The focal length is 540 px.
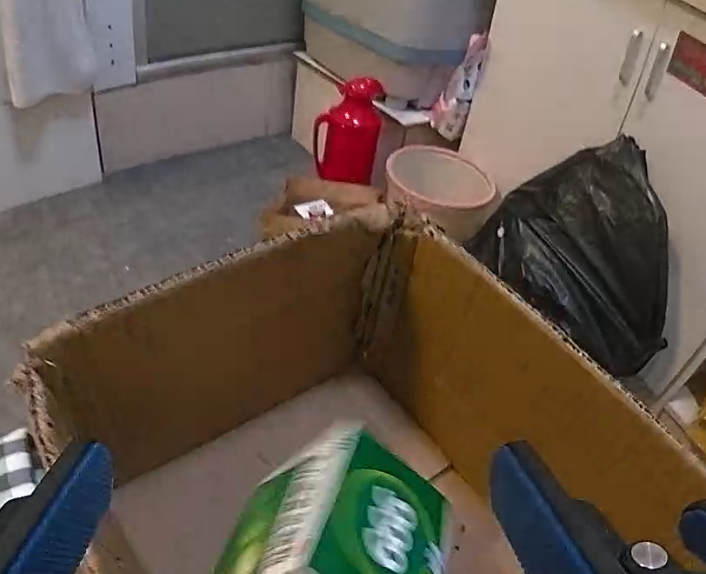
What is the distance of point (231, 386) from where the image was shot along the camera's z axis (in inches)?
11.98

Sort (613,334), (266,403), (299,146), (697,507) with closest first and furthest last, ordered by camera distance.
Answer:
(697,507) < (266,403) < (613,334) < (299,146)

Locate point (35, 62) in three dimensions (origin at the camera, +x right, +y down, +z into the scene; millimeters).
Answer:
(-679, -501, 947)

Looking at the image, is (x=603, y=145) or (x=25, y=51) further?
(x=25, y=51)

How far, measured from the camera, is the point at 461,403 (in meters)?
0.33

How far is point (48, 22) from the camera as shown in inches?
36.01

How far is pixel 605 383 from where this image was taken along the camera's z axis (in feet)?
0.77

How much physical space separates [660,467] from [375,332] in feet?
0.66

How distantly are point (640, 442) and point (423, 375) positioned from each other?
0.15 m

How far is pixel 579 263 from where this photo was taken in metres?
0.82

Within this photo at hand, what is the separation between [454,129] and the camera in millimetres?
1161

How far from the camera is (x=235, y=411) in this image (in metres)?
0.32

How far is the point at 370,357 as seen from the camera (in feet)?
1.23

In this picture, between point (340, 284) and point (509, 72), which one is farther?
point (509, 72)

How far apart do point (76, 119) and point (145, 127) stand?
20.5 cm

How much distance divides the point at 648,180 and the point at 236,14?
1071 mm

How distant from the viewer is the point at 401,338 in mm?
347

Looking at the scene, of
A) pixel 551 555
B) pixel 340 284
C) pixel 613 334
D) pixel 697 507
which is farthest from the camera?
pixel 613 334

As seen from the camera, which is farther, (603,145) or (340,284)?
(603,145)

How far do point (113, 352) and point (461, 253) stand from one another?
0.18 meters

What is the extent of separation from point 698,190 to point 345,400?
2.362 ft

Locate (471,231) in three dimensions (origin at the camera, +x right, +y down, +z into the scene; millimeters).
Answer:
(239, -111, 1057)

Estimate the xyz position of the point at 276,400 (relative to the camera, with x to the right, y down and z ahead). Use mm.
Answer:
(-50, 75, 348)
